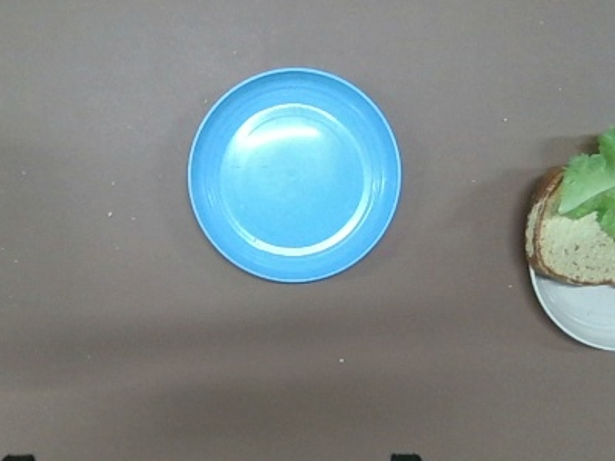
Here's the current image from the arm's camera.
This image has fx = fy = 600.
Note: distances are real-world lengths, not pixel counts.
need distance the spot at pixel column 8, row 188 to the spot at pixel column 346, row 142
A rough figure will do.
33 cm

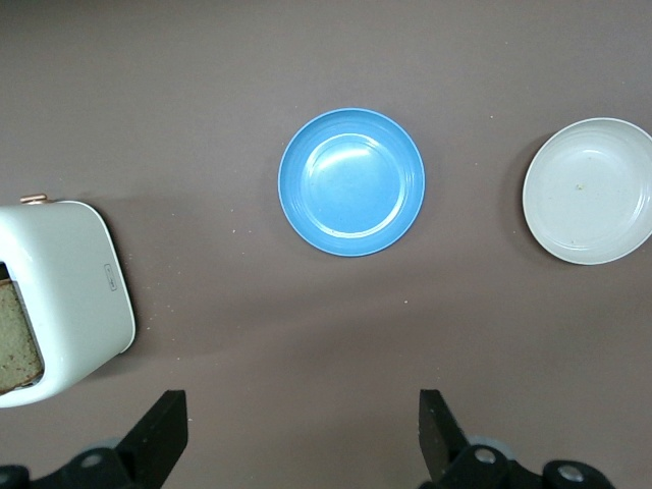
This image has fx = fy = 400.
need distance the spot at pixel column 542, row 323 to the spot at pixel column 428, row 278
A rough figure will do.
19 cm

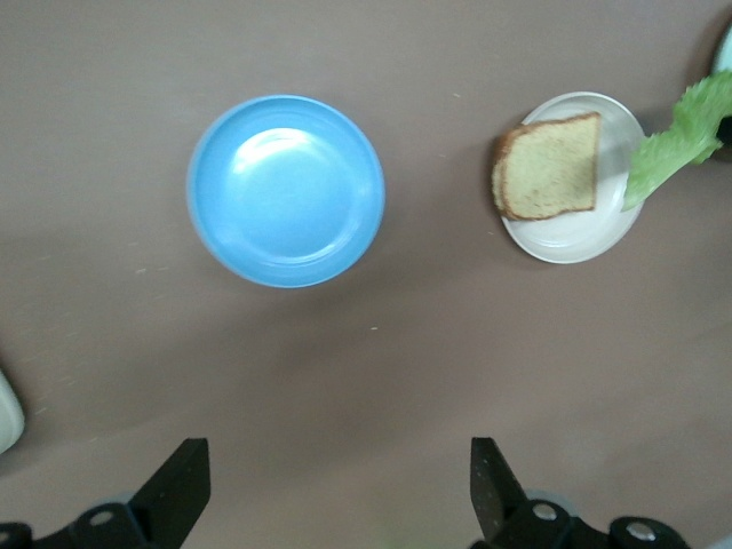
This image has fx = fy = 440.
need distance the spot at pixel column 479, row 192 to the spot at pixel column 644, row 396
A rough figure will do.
42 cm

